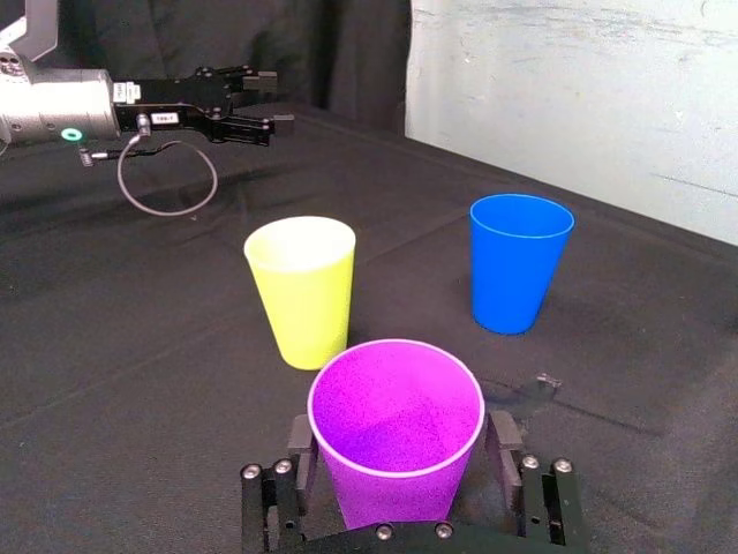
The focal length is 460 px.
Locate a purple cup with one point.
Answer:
(398, 427)

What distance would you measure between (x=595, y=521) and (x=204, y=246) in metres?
0.37

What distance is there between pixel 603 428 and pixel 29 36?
0.46 metres

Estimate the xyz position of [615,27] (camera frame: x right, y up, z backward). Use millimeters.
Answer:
(349, 371, -649)

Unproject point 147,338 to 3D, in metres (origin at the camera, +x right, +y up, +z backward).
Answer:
(-0.160, -0.038, -0.319)

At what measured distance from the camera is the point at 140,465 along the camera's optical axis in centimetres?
23.5

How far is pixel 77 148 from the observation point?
0.67m

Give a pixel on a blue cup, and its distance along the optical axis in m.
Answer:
(518,260), 0.273 m

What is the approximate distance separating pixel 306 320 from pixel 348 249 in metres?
0.05

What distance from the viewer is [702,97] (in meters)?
0.59

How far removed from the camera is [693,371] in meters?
0.28

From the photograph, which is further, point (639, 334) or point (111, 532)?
point (639, 334)

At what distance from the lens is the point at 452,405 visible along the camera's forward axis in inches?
7.41

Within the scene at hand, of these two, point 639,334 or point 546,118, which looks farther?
point 546,118

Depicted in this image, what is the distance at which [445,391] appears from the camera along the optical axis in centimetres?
18.9

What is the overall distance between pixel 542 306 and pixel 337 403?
0.701ft

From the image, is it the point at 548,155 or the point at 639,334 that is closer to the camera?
the point at 639,334

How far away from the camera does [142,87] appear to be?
39.2 centimetres

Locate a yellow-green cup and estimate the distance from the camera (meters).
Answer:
(302, 289), 0.242 meters

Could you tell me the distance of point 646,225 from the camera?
442 mm
